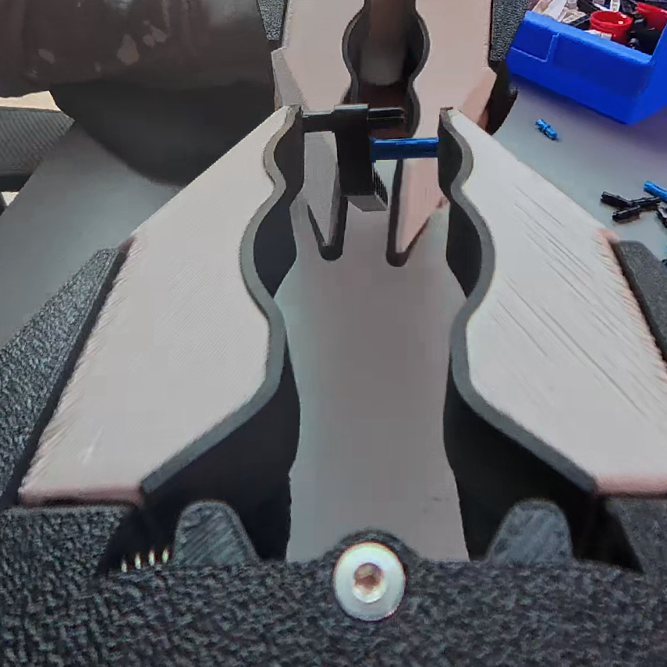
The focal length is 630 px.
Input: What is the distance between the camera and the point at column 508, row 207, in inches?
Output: 3.9in
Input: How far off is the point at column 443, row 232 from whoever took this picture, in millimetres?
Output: 303mm
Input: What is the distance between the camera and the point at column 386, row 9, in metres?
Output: 0.204m
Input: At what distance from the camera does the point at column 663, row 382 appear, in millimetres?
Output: 75mm
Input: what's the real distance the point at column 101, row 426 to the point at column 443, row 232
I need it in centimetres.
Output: 24.9cm
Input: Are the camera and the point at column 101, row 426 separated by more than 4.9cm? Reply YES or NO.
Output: YES
